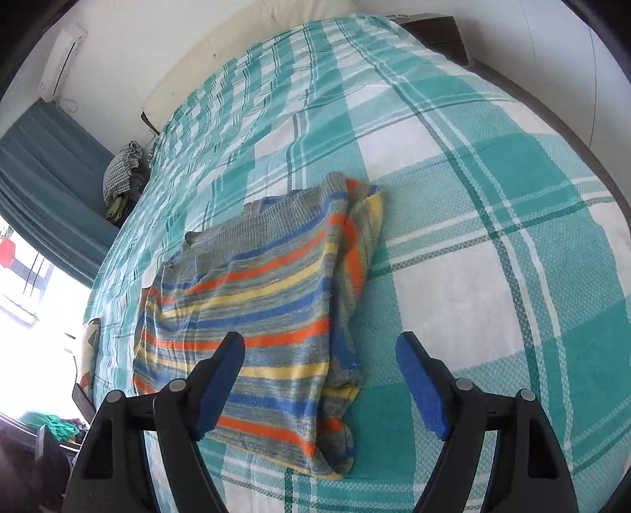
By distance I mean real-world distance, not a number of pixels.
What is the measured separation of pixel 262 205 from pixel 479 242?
230 millimetres

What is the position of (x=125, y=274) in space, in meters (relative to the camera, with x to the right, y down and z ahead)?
(-0.602, 0.016, 0.585)

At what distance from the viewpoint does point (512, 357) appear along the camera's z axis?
9.8 cm

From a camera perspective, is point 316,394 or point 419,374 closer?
point 419,374

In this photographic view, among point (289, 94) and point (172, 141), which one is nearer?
point (289, 94)

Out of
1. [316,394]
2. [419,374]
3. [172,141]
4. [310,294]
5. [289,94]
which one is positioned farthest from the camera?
[172,141]

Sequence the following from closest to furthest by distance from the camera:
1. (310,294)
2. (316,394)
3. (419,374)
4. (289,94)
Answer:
(419,374)
(316,394)
(310,294)
(289,94)

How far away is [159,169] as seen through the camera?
4.203 ft

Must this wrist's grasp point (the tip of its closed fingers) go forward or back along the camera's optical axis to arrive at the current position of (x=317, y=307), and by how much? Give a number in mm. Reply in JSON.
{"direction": "forward", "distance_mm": 32}

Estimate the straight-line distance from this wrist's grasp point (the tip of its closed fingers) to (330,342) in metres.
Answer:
0.03

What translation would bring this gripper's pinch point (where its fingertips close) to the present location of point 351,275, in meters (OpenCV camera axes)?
(0.021, -0.032, 0.033)

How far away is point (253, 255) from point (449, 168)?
20.8 cm

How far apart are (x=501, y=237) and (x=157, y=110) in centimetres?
207.6

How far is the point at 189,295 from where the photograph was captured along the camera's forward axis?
28.0cm

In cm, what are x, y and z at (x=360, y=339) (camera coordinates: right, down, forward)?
(2.9, 4.7, 15.8)

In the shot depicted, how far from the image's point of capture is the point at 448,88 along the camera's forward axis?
0.21 meters

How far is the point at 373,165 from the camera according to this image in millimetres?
213

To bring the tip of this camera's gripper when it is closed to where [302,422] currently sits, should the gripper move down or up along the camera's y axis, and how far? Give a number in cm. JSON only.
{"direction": "down", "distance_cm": 6.5}

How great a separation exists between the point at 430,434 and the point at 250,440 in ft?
0.46

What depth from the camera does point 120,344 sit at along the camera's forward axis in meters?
0.40

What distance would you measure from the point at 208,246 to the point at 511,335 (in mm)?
347

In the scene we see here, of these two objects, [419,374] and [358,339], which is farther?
[358,339]

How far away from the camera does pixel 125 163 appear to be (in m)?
1.53

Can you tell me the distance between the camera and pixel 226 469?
15.3cm

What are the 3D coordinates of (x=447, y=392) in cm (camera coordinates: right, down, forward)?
(4.3, 4.1, 6.5)

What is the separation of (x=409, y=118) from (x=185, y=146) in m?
1.26

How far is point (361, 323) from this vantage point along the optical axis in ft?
0.53
